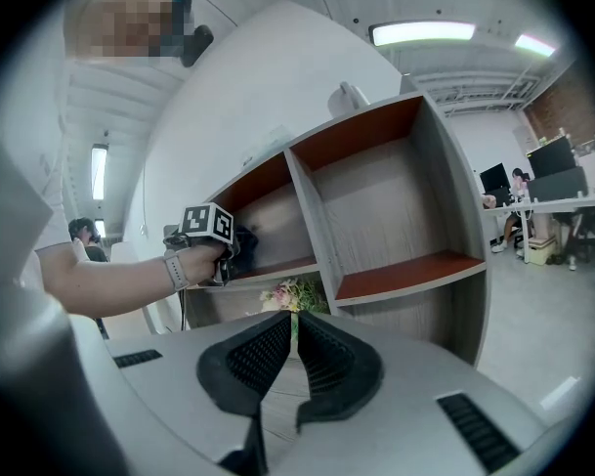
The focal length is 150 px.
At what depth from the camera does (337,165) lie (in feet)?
1.068

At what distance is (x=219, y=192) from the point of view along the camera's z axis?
31.6 cm

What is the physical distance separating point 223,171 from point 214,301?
0.534 m

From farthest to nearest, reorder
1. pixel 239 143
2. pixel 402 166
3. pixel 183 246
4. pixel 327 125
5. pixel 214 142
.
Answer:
pixel 214 142 > pixel 239 143 > pixel 402 166 > pixel 183 246 > pixel 327 125

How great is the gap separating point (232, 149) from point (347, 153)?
403 mm

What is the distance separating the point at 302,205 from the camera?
9.19 inches

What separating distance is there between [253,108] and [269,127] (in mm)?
133

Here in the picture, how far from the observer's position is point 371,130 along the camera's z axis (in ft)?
0.732

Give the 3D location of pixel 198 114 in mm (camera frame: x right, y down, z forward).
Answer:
(-524, -656, 558)

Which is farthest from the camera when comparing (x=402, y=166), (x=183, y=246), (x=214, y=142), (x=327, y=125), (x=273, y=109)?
(x=214, y=142)

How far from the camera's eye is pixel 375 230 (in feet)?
1.004

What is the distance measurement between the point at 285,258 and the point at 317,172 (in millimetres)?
243

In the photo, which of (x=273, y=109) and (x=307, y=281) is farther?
(x=273, y=109)

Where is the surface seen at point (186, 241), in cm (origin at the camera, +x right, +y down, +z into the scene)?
(-19.5, 0.7, 22.3)

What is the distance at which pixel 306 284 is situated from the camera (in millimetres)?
302

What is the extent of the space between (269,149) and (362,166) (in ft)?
0.686

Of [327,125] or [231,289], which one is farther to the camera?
[231,289]

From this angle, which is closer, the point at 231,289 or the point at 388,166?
the point at 388,166

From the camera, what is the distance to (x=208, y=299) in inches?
22.90

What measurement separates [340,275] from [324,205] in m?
0.165

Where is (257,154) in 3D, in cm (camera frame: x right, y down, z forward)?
(-8.0, -16.7, 26.8)

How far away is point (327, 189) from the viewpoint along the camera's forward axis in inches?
13.44

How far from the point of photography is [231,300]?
51.4 cm
